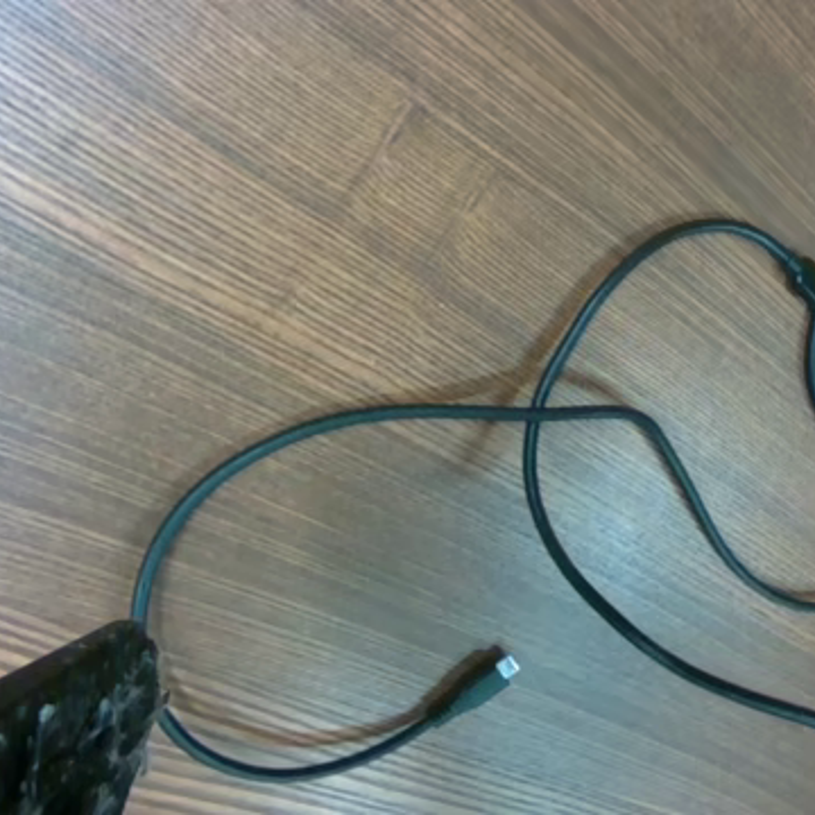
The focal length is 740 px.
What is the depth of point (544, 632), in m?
0.34
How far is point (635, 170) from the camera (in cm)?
28.6
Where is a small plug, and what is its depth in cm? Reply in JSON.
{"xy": [481, 680], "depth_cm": 32.8}
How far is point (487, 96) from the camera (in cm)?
25.7
